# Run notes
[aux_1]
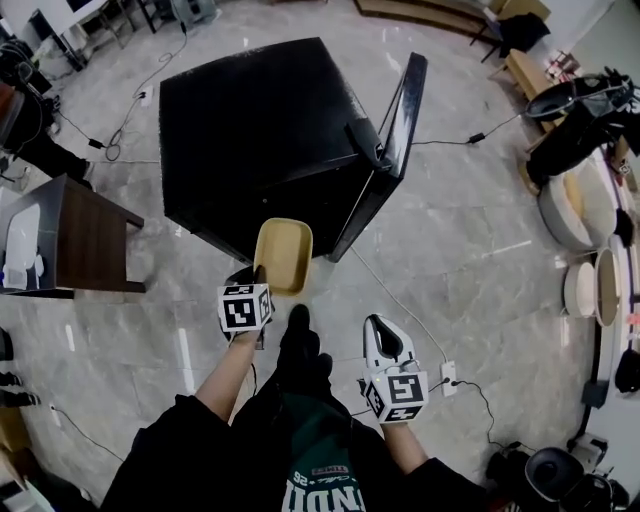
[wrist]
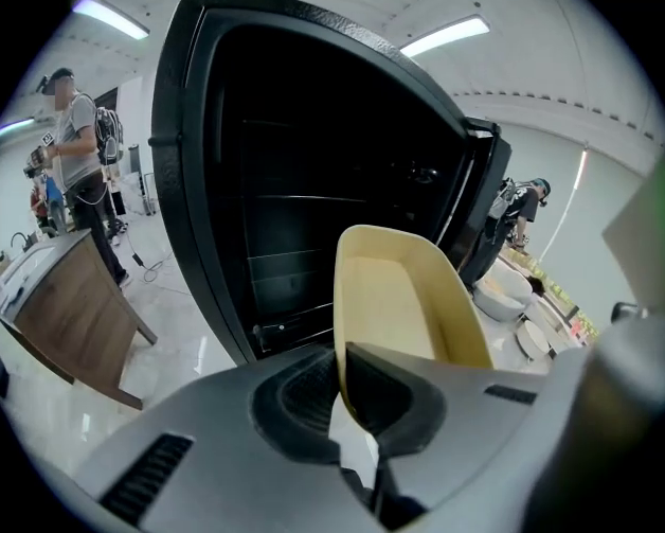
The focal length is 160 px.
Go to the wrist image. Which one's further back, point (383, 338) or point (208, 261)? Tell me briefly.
My answer is point (383, 338).
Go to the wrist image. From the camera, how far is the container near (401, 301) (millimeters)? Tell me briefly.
Close to 149 mm.
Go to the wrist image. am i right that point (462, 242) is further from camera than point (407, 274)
Yep
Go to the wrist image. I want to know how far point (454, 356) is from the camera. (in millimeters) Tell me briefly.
I'd say 120 mm.
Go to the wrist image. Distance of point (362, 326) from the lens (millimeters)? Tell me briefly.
Its depth is about 134 mm.
